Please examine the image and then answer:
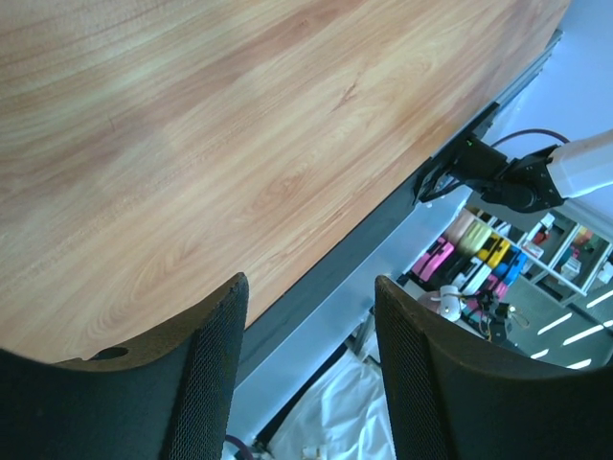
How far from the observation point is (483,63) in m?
0.412

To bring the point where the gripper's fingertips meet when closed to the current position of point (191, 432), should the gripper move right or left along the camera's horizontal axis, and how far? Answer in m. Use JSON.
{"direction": "left", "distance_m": 0.025}

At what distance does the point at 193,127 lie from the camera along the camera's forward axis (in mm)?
161

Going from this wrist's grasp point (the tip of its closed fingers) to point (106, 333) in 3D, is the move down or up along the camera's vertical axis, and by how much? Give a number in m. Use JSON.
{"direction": "down", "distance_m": 0.036}

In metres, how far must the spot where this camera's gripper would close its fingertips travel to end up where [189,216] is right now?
0.085

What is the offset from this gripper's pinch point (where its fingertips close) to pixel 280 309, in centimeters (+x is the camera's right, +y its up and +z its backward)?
(-3.4, -6.2, -25.4)

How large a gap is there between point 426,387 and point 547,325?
477.7cm

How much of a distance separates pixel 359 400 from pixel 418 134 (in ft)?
3.161

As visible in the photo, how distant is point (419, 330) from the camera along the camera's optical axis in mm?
91

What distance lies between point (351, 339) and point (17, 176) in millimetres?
1112

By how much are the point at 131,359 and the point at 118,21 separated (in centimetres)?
10.2

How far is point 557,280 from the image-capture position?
3.904m

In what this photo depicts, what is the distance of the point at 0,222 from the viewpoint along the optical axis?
124 mm

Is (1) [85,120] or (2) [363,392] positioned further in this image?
(2) [363,392]

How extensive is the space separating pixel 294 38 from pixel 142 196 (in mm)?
100

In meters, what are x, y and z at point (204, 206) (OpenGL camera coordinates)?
(-0.058, 0.014, -0.201)

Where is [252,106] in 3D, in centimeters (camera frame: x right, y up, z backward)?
(-2.9, 6.1, -18.1)

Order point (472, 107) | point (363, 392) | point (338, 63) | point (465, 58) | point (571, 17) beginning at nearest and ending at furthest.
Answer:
point (338, 63), point (465, 58), point (472, 107), point (571, 17), point (363, 392)

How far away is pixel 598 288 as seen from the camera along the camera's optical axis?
3796 mm

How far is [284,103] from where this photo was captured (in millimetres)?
198

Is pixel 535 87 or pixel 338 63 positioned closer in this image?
pixel 338 63

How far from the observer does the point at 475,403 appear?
0.057m

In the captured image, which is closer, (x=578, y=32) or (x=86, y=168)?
(x=86, y=168)

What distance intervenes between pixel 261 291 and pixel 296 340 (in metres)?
0.226

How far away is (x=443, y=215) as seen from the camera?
89.3cm

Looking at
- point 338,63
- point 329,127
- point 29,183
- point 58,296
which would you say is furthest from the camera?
point 329,127

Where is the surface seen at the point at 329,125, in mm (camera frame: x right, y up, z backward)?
(11, 71, -247)
